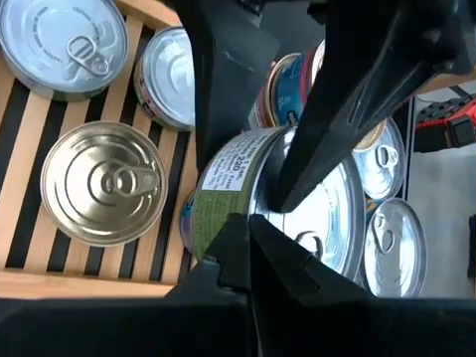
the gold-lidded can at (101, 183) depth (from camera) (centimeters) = 23.1
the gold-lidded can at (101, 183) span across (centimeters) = 8.8
